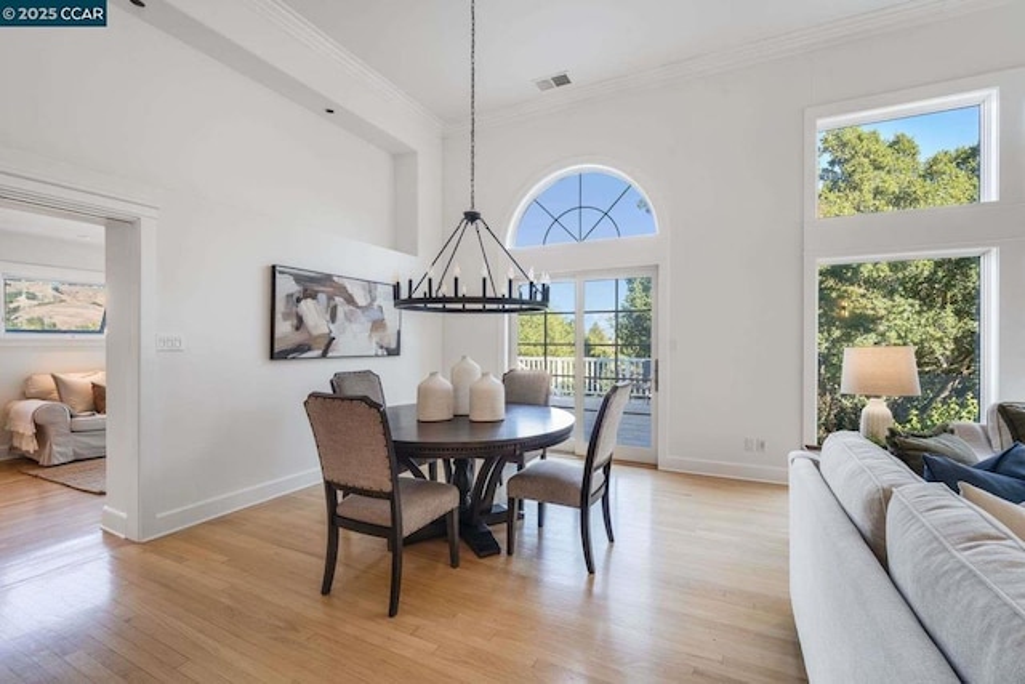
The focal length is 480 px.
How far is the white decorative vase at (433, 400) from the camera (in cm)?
294.5
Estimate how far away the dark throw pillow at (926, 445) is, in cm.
182.1
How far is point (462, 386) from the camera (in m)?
3.217
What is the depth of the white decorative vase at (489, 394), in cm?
290.0
